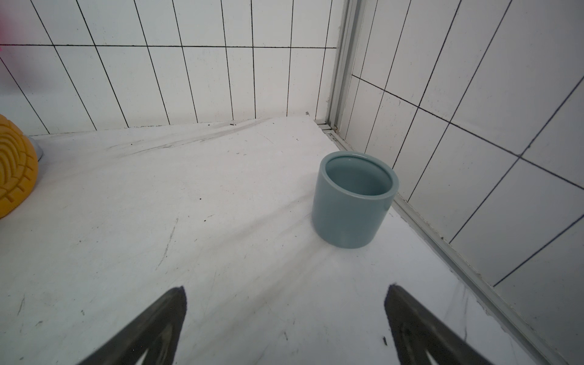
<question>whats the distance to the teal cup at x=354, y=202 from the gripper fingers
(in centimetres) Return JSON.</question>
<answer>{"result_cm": 11.3}</answer>
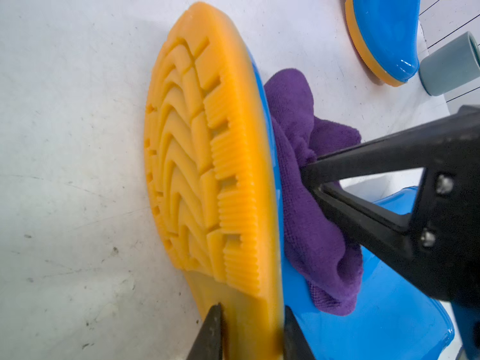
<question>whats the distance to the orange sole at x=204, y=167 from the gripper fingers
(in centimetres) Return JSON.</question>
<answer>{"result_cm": 6.4}</answer>
